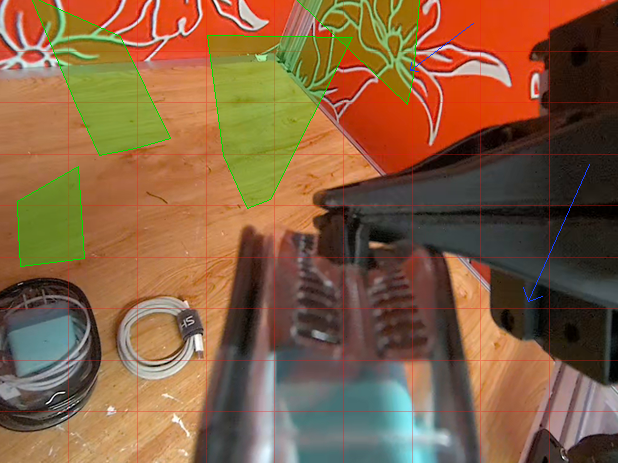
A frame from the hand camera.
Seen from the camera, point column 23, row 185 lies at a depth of 436 mm.
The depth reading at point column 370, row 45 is 749 mm.
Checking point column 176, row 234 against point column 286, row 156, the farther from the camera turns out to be point column 286, row 156.
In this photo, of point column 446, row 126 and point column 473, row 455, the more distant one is point column 446, row 126.
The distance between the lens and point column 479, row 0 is 600 mm.
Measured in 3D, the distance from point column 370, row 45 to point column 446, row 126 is 207 mm.
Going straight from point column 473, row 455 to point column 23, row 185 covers 489 mm.
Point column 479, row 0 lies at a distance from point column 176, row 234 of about 551 mm.
